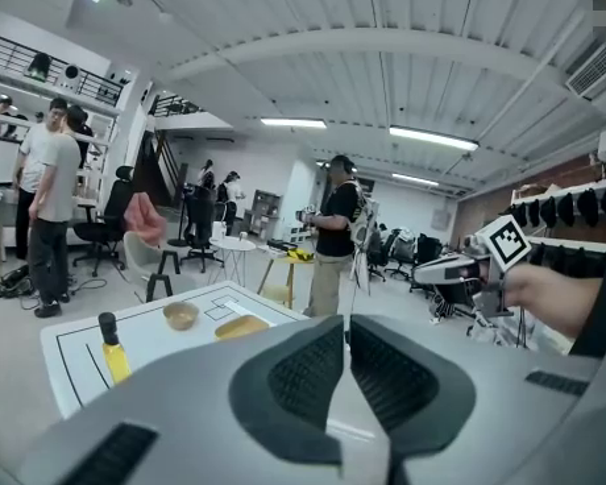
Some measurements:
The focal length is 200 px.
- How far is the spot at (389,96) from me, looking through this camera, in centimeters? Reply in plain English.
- Measured from the camera, the spot at (389,96) is 202.7 cm away.
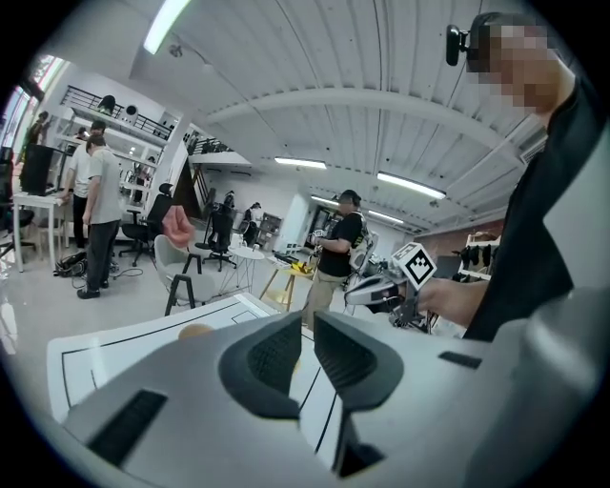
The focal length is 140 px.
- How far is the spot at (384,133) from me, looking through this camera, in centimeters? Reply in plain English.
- Measured from the camera, the spot at (384,133) is 166.4 cm away.
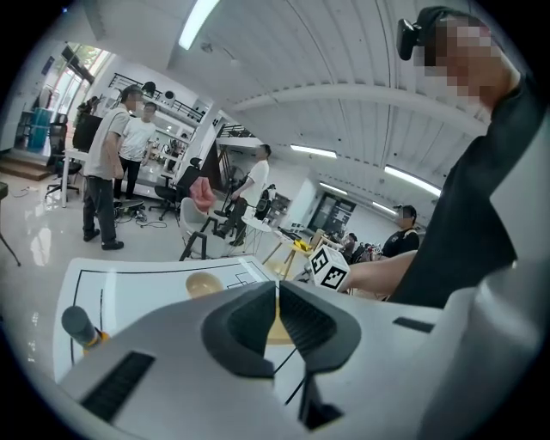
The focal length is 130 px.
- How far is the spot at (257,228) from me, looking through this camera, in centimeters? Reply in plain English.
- Measured from the camera, the spot at (257,228) is 165.1 cm away.
